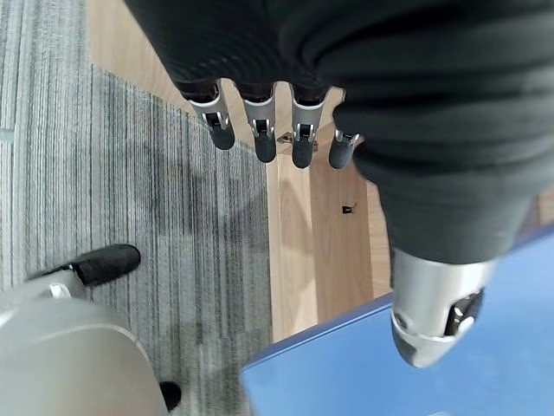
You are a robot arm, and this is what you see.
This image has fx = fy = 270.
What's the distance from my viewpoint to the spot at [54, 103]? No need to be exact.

approximately 500 mm

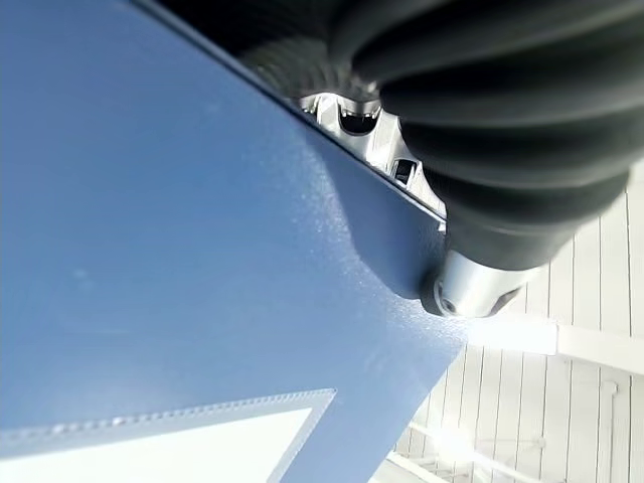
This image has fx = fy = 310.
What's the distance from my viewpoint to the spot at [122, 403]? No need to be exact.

approximately 64 mm

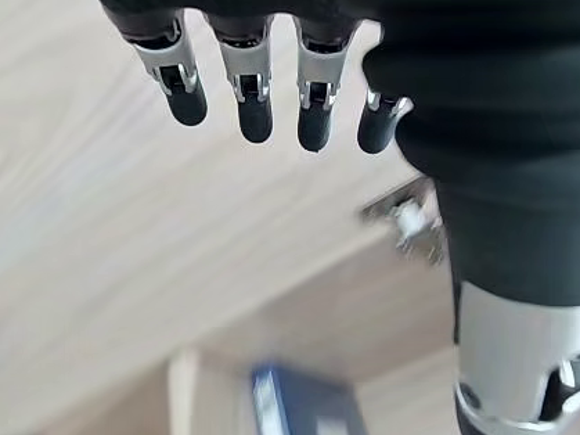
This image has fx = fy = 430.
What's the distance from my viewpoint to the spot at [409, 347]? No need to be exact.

approximately 541 mm

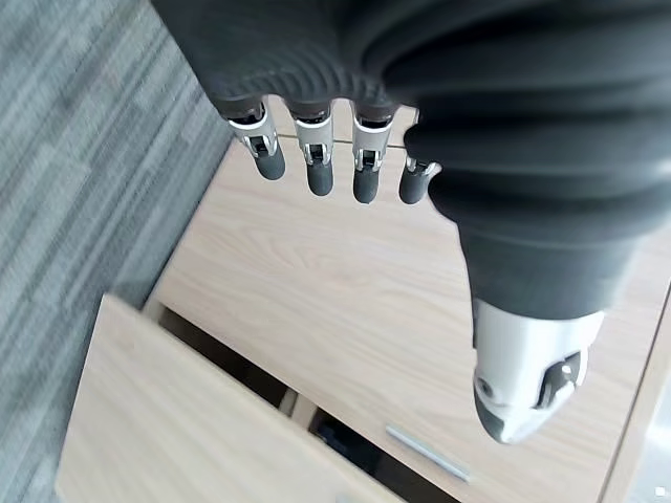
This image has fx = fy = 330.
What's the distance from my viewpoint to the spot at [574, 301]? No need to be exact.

approximately 58 mm

